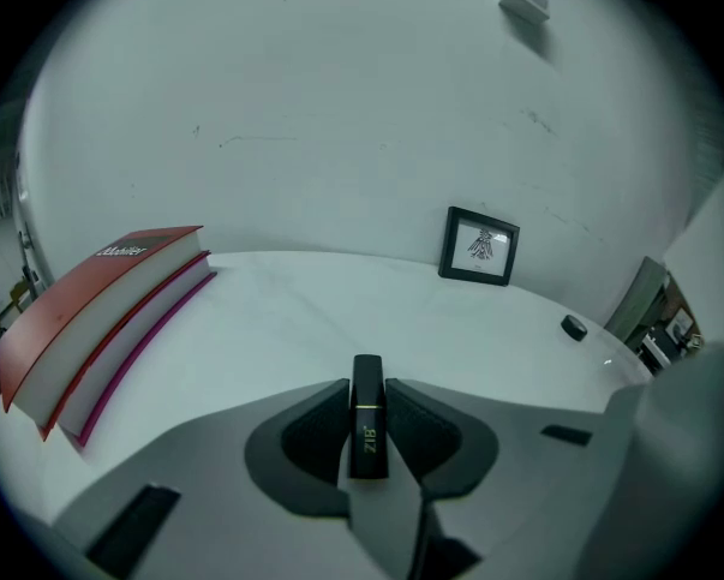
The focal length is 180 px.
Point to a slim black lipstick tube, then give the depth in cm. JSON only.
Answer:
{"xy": [368, 418], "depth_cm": 9.9}

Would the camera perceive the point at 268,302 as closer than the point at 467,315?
Yes

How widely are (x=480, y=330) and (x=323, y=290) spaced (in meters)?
0.196

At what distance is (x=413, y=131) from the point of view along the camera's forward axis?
0.685 ft

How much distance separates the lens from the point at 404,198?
10.40 inches

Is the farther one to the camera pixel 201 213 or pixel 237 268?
pixel 201 213

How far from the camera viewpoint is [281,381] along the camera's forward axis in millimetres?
119

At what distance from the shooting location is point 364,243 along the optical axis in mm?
305

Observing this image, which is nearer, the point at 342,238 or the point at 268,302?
the point at 268,302

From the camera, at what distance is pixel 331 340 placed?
0.518ft

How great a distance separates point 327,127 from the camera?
20.7cm

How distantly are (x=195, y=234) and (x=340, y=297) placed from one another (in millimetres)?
197

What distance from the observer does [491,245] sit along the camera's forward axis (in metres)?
0.279

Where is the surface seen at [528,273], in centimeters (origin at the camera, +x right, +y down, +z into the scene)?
(38.1, -4.0, 32.9)

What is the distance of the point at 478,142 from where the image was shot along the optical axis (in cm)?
20.8

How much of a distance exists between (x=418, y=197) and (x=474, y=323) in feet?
0.666

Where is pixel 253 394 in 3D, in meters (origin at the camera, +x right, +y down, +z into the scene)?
(-0.076, 0.074, 0.106)

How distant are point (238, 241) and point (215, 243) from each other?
56mm
